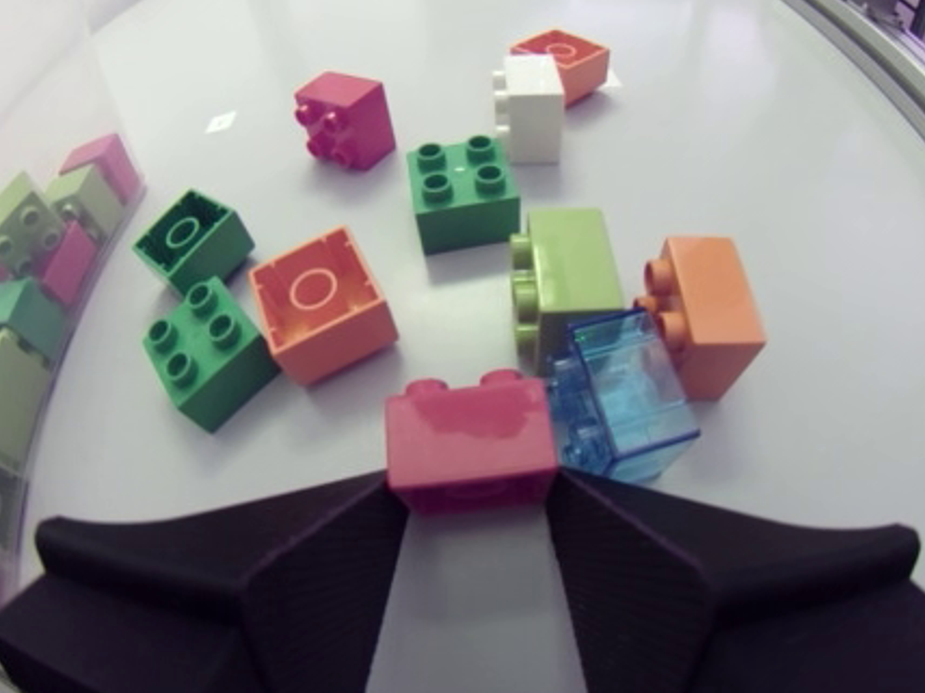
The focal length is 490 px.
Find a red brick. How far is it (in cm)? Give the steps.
Location: (472, 437)
Endpoints: (388, 453), (552, 434)
Apparent span = √((552 − 388)² + (453 − 434)²) = 165 px
True span ≈ 3.3 cm
Distance from the camera = focal length × true span ÷ apparent span = 490 × 3.3 ÷ 165 = 9.8 cm
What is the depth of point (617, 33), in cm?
23.6
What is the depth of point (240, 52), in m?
0.263
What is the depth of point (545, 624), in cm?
9.9
